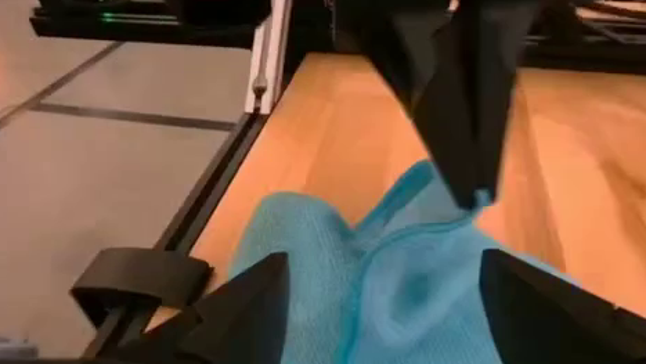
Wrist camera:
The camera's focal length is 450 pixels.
the black frame rail @ 242,134 camera depth - 12 in
range the black frame rail @ 242,134 to the spot at pixel 275,24 - 4 in
nearer the camera, the spot at pixel 465,206 or the spot at pixel 569,80 - the spot at pixel 465,206
relative depth the spot at pixel 545,36 wrt the spot at pixel 363,4 - 9 in
the spot at pixel 109,310 depth value - 8 in
which nearer the spot at pixel 245,302 or the spot at pixel 275,24 - the spot at pixel 245,302
Euclidean the spot at pixel 245,302–the spot at pixel 569,80 - 14 in
